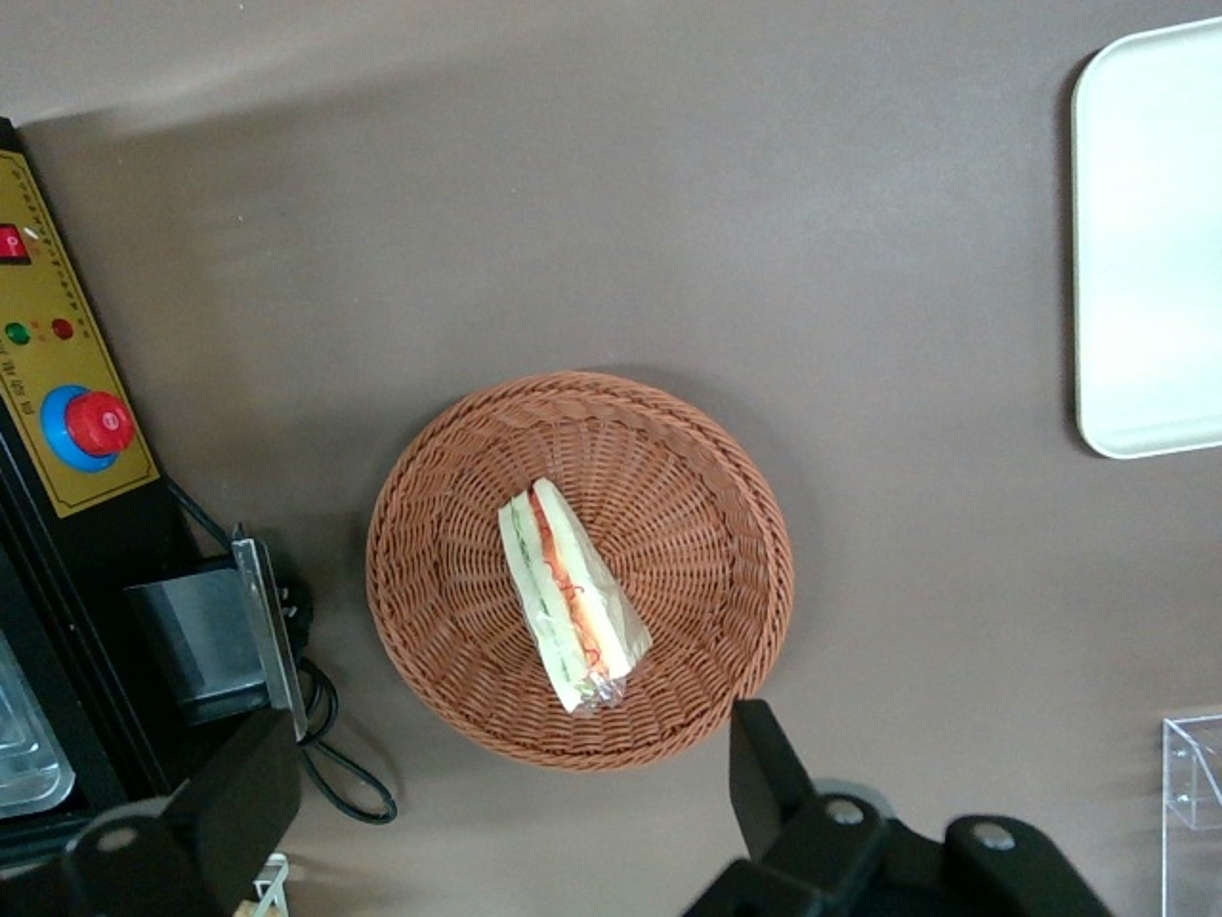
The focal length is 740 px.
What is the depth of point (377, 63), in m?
0.478
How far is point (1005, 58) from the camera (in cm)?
45.6
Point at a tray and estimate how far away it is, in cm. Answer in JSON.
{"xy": [1148, 232], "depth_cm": 47.4}
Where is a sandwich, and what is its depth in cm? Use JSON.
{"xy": [568, 593], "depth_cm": 46.7}
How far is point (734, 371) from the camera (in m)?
0.516
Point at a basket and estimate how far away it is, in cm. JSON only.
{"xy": [447, 553], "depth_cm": 55.0}
